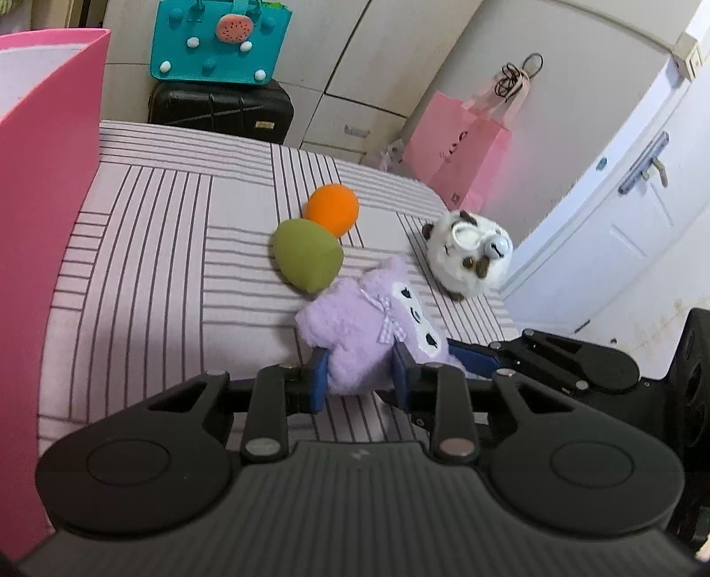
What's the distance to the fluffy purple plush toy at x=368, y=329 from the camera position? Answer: approximately 15.2 cm
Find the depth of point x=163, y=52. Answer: approximately 49.4 cm
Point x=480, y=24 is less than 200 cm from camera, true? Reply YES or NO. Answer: YES
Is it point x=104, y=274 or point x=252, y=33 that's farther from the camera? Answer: point x=252, y=33
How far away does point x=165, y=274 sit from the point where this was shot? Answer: approximately 17.2 cm
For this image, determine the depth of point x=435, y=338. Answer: approximately 18.7 cm
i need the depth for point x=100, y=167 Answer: approximately 19.0 cm
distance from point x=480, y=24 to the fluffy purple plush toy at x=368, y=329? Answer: approximately 115.0 cm
